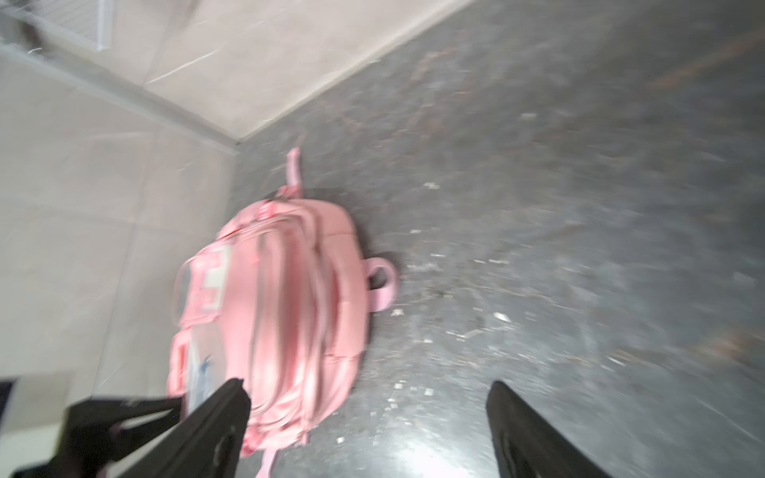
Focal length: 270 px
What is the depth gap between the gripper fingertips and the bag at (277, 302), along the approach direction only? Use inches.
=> About 8.0 in.
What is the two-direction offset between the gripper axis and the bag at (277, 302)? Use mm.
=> Left 108 mm, down 129 mm.
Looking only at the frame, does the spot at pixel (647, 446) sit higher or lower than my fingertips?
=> Lower.
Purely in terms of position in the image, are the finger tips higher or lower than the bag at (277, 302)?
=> Lower.
